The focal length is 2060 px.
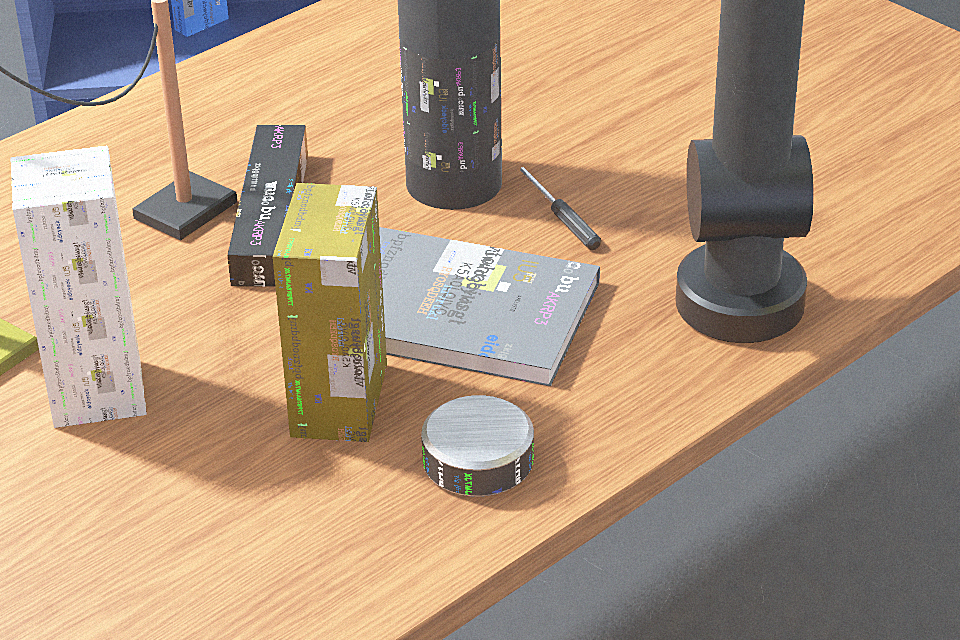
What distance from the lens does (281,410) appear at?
162.7cm

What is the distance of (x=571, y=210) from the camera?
181.5 cm

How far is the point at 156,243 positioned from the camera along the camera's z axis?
71.31 inches

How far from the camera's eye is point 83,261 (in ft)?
5.01

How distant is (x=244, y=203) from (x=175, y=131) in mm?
86

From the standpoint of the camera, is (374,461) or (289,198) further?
(289,198)

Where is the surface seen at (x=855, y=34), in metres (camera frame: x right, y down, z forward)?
(0.380, -0.289, 2.080)

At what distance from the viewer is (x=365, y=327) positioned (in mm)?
1546

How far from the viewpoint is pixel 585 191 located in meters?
1.86

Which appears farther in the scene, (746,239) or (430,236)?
(430,236)

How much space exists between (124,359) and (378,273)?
0.679 feet

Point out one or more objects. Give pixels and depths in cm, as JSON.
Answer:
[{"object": "screwdriver", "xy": [568, 216], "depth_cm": 180.9}, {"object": "book", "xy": [481, 305], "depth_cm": 170.1}]

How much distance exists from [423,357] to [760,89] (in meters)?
0.35

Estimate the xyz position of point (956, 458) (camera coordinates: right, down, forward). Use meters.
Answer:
(0.621, 0.181, 2.680)

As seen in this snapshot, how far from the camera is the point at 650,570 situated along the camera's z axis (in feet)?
8.29

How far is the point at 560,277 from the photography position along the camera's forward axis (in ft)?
5.68

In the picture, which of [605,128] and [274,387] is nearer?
[274,387]

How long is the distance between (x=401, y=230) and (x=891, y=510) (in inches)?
40.63
